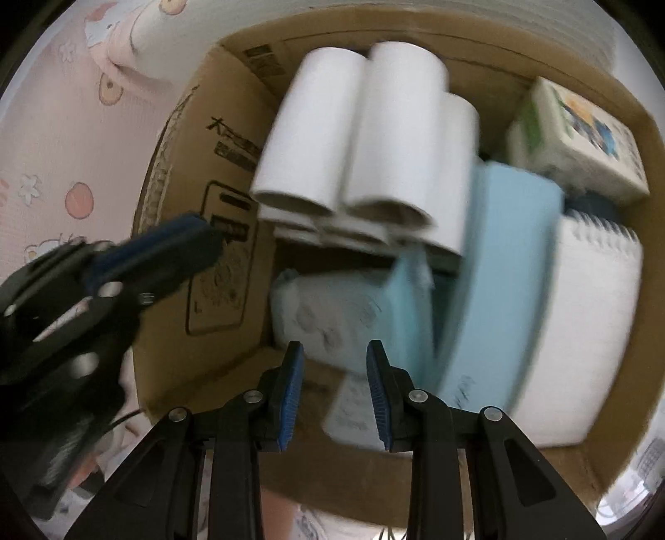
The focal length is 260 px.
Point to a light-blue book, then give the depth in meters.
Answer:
(503, 274), 0.107 meters

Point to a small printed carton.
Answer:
[582, 141]

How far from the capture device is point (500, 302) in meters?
0.108

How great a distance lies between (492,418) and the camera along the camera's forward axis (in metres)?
0.059

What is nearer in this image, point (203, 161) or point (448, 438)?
point (448, 438)

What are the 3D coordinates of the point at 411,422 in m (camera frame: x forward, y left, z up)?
(0.067, -0.024, -0.042)

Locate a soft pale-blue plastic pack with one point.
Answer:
(333, 308)

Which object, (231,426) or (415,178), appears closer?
(231,426)

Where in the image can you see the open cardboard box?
(233,386)

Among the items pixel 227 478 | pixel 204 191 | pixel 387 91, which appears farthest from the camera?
pixel 204 191

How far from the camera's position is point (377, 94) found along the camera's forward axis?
0.097 m

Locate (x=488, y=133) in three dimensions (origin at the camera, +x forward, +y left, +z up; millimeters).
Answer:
(129, -108, 104)

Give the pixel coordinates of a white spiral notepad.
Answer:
(582, 324)

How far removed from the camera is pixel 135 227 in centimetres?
9.7

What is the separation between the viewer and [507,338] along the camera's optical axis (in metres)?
0.105

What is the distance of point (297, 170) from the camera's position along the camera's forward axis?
0.105 metres

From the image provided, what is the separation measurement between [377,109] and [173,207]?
0.378ft

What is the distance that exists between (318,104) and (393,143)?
43 millimetres

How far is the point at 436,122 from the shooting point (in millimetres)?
98

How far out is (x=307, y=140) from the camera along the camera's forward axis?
0.339 ft

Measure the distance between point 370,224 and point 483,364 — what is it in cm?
9.3
